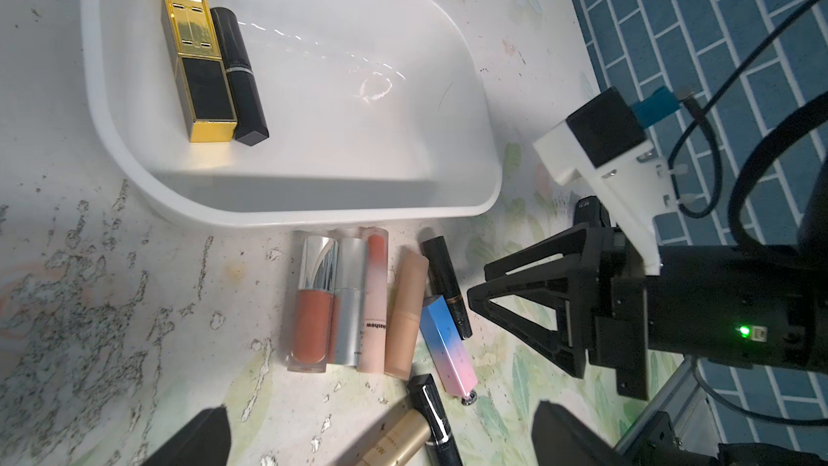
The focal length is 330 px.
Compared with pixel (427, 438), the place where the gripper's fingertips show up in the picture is higher.
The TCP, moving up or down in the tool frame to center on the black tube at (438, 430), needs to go 131mm down.
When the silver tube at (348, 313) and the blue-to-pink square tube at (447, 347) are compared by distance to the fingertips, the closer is the silver tube.
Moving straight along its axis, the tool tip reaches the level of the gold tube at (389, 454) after 59mm.
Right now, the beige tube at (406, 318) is 138mm from the gripper tips.
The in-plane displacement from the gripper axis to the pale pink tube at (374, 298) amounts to 4mm left and 53mm down.
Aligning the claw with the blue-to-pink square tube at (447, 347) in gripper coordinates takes 51mm right and 99mm down.
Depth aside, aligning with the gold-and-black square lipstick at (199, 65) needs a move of 99mm left and 81mm up.
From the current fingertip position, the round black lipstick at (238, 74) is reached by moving 83mm left, 75mm up and 147mm forward.
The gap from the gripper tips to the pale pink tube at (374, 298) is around 125mm.
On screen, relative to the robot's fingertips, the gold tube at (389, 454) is lower.
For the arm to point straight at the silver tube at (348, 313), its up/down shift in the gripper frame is 48mm down.
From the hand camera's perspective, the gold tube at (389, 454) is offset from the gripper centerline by 122mm down.
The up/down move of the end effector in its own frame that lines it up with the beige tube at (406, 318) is 72mm down.
